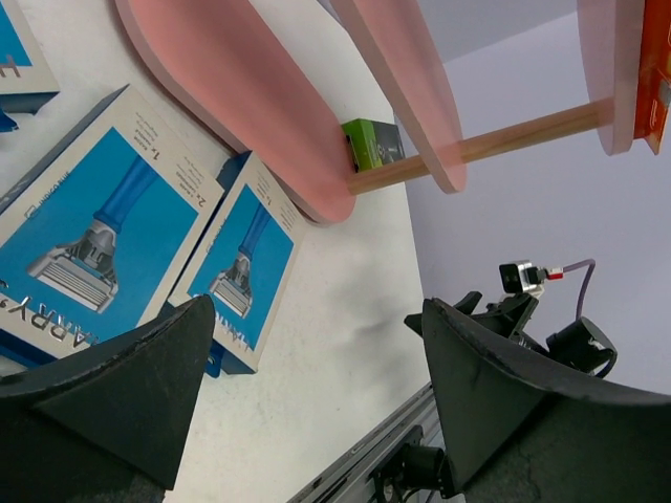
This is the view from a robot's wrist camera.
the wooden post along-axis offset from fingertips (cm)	32.7
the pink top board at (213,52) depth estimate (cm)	39.3
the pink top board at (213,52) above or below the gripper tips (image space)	above
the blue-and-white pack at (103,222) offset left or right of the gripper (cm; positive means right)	-14.6
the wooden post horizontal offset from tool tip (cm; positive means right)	27.3
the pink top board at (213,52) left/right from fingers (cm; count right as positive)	-11.5
